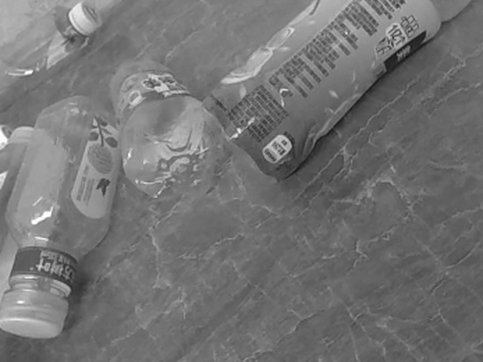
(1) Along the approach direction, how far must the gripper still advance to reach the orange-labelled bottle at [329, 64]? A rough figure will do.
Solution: Roughly 19 cm.
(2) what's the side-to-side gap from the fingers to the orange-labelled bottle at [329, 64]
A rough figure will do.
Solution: 6 cm to the right.
